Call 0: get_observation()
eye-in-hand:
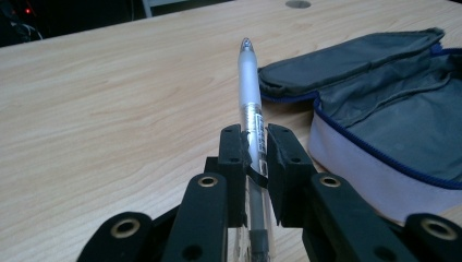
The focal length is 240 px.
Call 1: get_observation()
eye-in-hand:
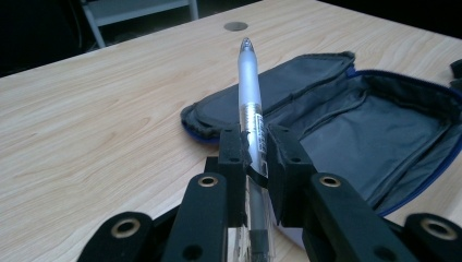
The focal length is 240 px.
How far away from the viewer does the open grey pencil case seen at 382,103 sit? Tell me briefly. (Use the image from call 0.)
Roughly 0.234 meters from the viewpoint.
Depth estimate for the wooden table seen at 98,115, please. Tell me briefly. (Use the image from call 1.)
Around 0.297 meters.
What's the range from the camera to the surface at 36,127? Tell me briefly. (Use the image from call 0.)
0.239 meters.
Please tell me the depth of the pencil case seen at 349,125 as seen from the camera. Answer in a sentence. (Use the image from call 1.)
The camera is 0.254 meters from the pencil case seen at 349,125.
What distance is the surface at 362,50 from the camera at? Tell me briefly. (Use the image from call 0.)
Estimated at 0.273 meters.
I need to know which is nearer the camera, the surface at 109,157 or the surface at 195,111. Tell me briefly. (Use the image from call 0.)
The surface at 109,157, it seems.
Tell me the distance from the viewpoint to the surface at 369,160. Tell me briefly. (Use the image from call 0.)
0.151 meters from the camera.
